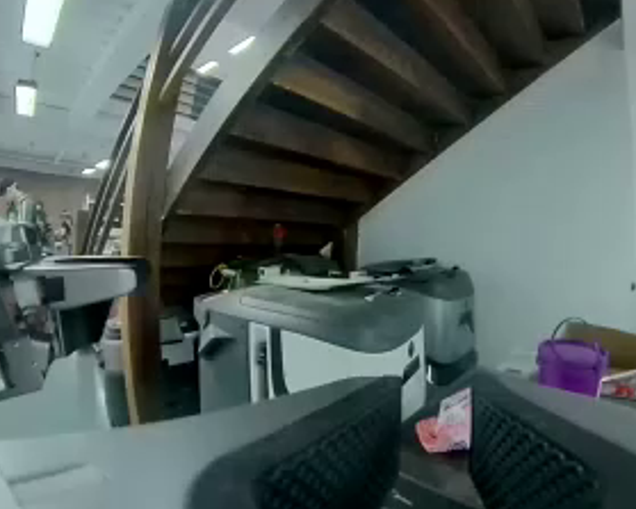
- less depth (the pink bag vs the surface at (x=536, y=306)): The pink bag.
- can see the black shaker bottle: No.
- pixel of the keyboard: Not in view.
- depth of the surface at (x=210, y=186): 1742 mm.
- the surface at (x=142, y=366) z-depth: 1639 mm.
